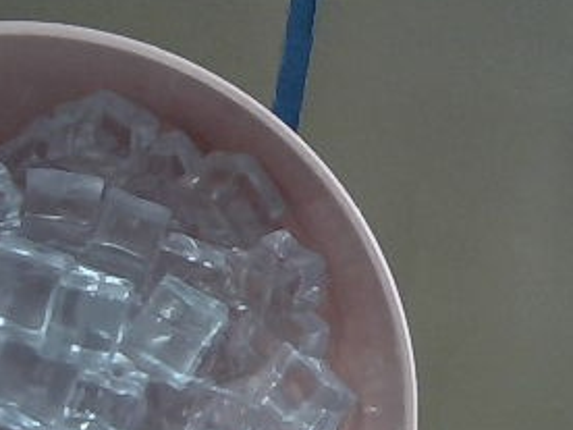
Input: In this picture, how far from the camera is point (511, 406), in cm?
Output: 34.1
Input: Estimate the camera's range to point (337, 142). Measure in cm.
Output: 34.2
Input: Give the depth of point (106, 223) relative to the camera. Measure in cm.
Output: 29.4
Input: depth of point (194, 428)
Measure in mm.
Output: 295
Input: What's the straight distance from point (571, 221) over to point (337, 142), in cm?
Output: 8.9
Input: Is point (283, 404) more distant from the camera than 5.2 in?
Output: Yes
